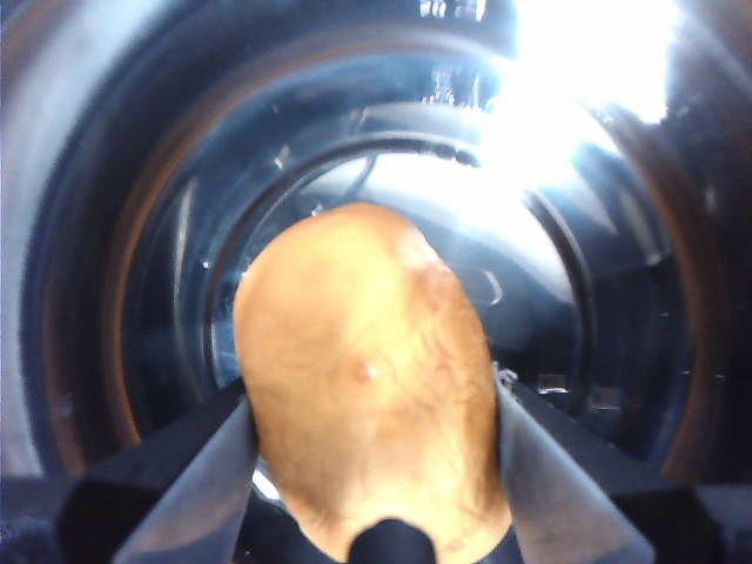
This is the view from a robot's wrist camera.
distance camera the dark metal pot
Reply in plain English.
Around 157 mm.

